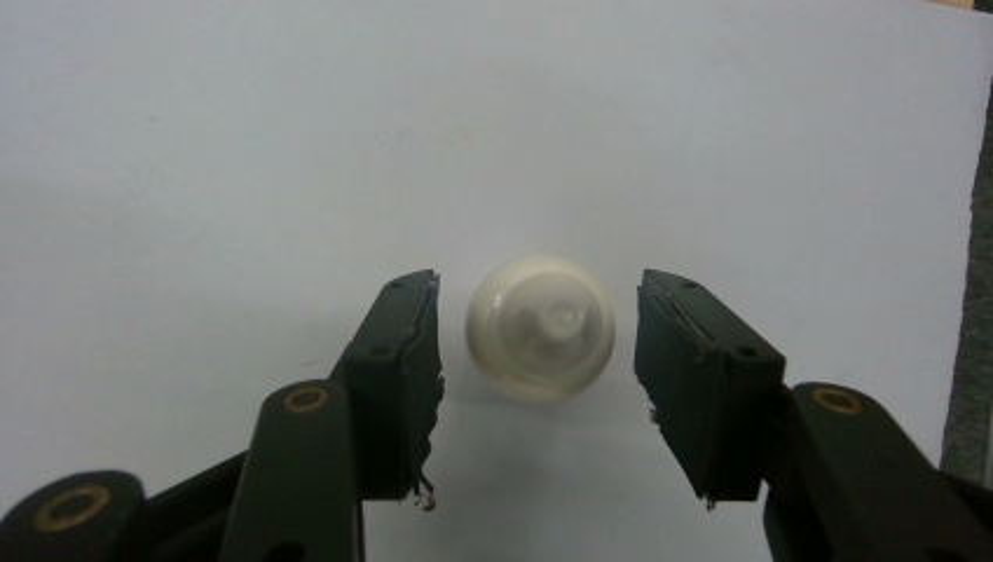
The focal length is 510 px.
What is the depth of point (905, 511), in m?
0.05
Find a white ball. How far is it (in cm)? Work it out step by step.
Position in the image: (539, 321)
Opposite edges: (467, 327), (612, 327)
Apparent size = 612 − 467 = 145 px
Actual size ≈ 3.9 cm
Distance from the camera = focal length × actual size / apparent size = 510 × 3.9 / 145 = 13.7 cm
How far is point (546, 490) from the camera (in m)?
0.15
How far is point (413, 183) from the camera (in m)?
0.16
